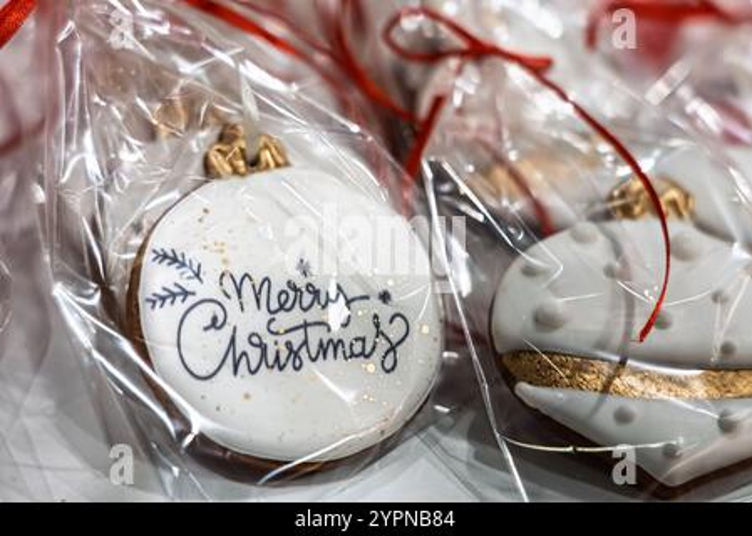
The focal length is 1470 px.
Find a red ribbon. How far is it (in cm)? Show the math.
Location: (538, 74)
Edge pixels: (401, 10), (669, 242)
Apparent size = √((669 − 401)² + (242 − 10)²) = 354 px
Real size ≈ 9.5 cm
Distance = focal length × real size / apparent size = 1470 × 9.5 / 354 = 39.4 cm
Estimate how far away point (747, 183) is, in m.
0.351
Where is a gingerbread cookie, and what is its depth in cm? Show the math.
Location: (287, 312)
Edge pixels: (173, 208), (407, 419)
Apparent size = √((407 − 173)² + (419 − 208)²) = 315 px
Real size ≈ 6.8 cm
Distance = focal length × real size / apparent size = 1470 × 6.8 / 315 = 31.7 cm
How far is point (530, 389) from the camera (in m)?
0.319
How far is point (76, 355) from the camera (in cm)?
33.0
